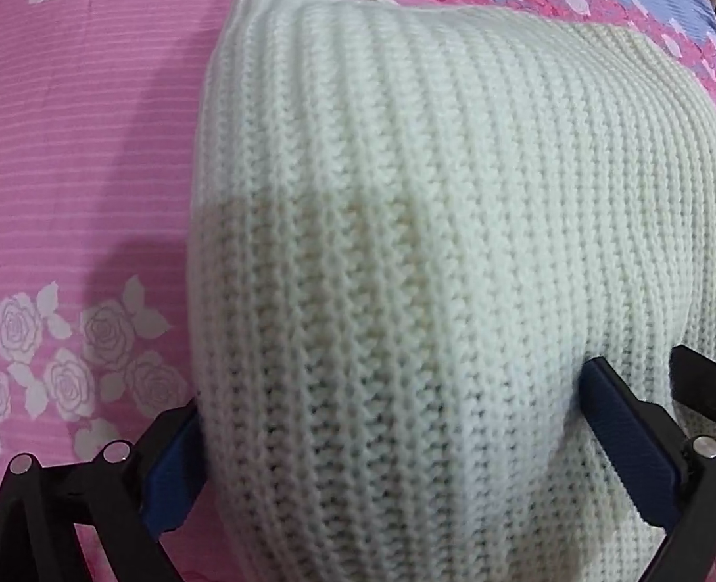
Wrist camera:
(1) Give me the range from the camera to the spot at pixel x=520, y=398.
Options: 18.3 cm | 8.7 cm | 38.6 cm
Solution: 8.7 cm
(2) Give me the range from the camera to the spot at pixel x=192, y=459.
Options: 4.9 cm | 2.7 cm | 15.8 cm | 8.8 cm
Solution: 8.8 cm
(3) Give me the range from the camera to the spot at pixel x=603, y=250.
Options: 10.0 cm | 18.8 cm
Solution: 10.0 cm
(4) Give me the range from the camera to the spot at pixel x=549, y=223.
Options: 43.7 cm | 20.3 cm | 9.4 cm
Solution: 9.4 cm
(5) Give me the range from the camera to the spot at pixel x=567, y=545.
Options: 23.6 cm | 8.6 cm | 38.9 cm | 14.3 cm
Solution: 8.6 cm
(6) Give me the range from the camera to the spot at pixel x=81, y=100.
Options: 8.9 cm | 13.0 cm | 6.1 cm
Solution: 13.0 cm
